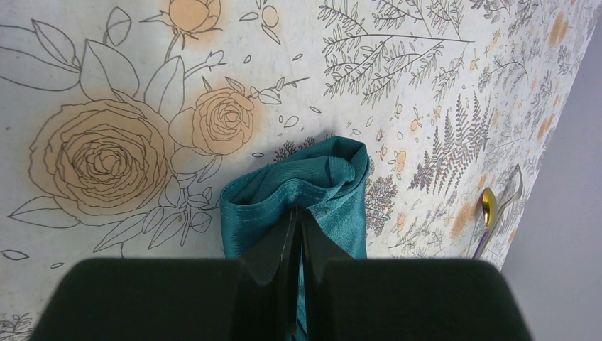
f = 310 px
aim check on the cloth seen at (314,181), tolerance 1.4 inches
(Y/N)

Y

